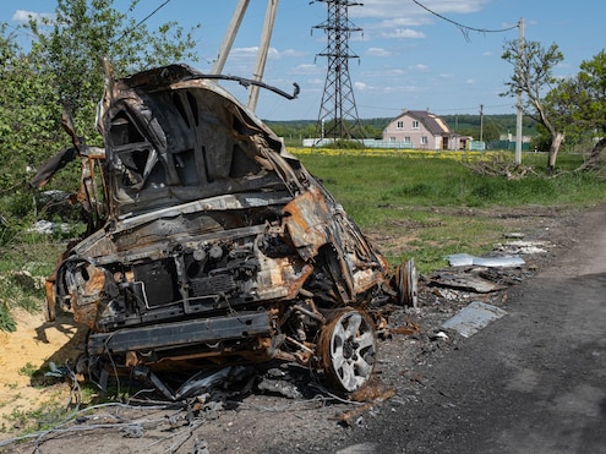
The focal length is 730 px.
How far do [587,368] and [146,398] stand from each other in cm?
435

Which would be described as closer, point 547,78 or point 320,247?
point 320,247

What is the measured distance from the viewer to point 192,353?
6159mm

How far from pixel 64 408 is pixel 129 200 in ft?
7.13

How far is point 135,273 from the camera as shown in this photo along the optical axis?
663 centimetres

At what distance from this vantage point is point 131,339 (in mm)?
6198

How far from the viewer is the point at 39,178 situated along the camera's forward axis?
770 cm

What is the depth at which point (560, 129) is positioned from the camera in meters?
33.5

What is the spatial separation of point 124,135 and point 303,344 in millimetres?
2857

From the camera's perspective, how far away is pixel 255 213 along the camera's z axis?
7.33 m

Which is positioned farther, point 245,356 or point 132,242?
point 132,242

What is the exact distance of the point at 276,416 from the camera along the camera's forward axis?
6157 mm

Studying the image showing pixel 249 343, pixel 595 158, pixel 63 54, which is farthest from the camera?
pixel 595 158

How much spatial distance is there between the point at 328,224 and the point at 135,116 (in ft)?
7.25

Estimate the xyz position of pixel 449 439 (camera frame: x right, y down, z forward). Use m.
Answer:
(1.13, 1.63, 5.59)

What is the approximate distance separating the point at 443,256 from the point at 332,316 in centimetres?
798

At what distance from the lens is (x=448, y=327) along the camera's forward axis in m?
8.89

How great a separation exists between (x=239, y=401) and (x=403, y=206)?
17623 mm

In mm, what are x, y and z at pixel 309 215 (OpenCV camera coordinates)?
(56, -101, 6674)

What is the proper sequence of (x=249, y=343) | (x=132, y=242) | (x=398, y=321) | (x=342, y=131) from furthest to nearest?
1. (x=342, y=131)
2. (x=398, y=321)
3. (x=132, y=242)
4. (x=249, y=343)

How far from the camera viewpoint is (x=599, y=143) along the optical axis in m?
32.6

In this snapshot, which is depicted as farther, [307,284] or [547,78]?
[547,78]

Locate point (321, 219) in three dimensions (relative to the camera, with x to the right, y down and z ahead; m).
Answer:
(0.17, -0.07, 6.85)
